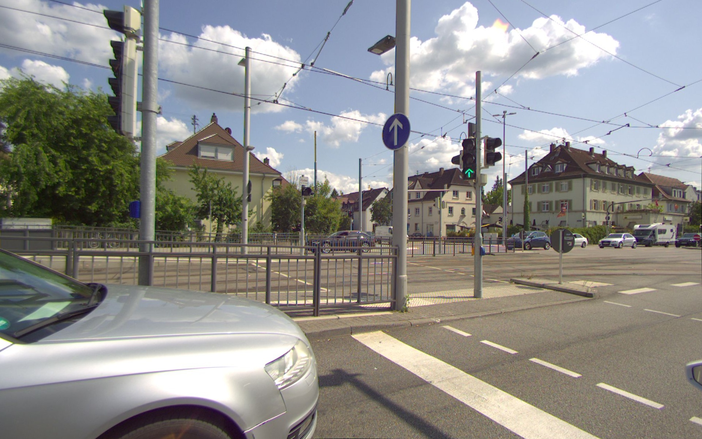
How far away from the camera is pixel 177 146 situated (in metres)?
30.2

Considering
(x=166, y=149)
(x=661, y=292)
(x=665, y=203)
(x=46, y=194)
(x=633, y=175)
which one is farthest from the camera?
(x=665, y=203)

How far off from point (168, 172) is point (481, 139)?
25616mm

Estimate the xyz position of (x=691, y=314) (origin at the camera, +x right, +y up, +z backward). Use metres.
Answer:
(5.94, -1.56, -6.34)

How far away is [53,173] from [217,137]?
13.3 metres

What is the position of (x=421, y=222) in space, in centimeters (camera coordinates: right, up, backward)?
(1312, -16, -6966)

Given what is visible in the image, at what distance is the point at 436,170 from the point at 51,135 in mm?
62585

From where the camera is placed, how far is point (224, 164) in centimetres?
3068

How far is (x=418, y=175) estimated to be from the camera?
71652mm

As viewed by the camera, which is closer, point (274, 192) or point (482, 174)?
point (482, 174)

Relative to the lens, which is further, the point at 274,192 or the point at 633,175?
the point at 633,175

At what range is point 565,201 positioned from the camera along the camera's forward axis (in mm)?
57473

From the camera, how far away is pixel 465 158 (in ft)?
23.5

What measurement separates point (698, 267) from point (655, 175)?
8339 centimetres

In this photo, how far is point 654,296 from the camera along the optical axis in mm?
7933

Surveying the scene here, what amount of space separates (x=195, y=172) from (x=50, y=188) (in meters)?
8.42

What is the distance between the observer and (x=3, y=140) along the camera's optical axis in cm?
2095

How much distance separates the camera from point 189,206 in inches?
968

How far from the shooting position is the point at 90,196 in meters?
22.0

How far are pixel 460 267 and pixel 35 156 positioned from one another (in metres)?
23.7

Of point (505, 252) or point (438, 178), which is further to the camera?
point (438, 178)

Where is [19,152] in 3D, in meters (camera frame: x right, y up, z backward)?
(-17.39, 3.48, -18.71)

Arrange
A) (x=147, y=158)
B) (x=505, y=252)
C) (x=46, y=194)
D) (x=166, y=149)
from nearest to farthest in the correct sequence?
(x=147, y=158) < (x=505, y=252) < (x=46, y=194) < (x=166, y=149)
